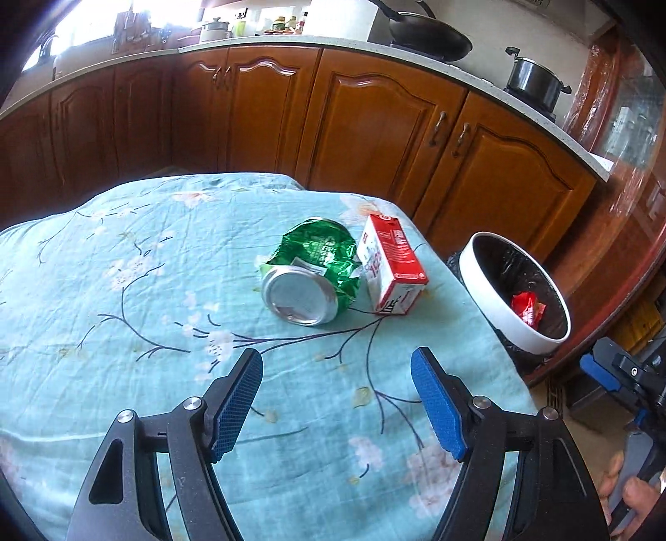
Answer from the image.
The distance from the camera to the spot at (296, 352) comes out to 7 inches.
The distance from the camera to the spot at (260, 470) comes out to 5 inches.
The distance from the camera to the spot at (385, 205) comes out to 14 inches.
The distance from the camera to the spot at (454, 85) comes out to 18 inches.
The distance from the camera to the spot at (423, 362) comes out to 4 inches.
